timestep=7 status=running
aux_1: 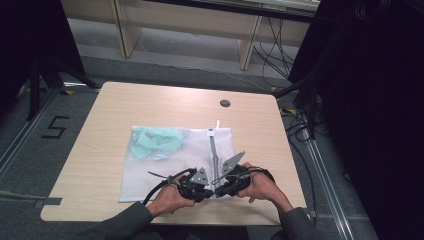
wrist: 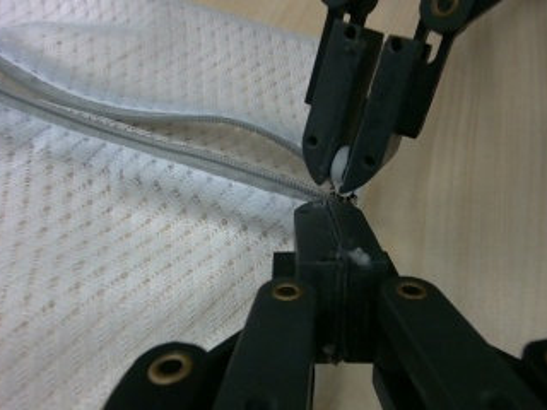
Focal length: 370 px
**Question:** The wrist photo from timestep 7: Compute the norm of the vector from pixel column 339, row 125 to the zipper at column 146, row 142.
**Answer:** 7.3 centimeters.

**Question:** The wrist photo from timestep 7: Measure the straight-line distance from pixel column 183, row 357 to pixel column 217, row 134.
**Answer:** 10.3 centimeters.

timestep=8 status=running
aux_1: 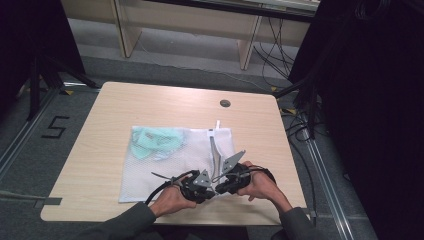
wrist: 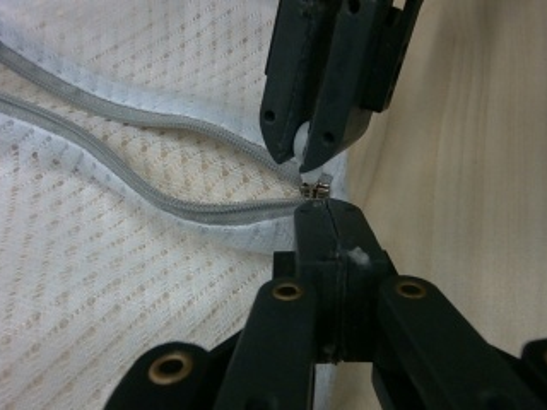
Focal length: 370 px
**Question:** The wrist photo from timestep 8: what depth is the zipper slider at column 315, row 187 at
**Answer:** 11.1 centimeters.

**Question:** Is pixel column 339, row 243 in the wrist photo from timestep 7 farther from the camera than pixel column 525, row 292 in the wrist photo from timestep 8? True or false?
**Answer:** False.

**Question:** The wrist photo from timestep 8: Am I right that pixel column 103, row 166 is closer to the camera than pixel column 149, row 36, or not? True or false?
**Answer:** True.

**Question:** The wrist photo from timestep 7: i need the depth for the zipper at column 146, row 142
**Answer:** 13.4 centimeters.

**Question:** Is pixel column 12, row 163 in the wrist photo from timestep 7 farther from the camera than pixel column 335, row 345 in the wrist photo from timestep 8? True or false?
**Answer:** True.

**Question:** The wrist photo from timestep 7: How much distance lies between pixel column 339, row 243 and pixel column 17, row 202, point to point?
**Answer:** 10.8 centimeters.

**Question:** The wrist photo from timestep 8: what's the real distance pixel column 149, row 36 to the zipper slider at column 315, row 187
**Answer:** 9.9 centimeters.

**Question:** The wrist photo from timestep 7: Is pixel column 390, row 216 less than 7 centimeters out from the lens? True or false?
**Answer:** False.

